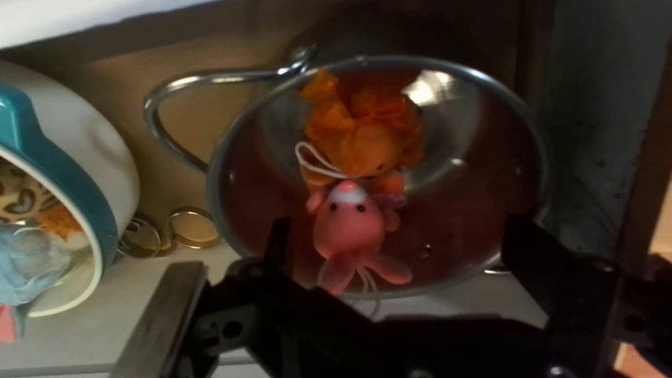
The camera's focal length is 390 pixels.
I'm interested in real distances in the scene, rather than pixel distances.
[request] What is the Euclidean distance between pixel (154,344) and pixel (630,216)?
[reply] 5.1 in
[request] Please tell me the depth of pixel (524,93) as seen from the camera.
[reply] 6.6 in
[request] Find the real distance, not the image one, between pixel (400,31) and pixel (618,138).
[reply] 3.1 in
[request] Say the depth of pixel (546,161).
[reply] 5.3 in
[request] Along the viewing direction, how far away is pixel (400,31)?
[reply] 5.6 in
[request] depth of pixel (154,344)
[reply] 3.2 in
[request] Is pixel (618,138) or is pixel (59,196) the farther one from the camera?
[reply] pixel (59,196)
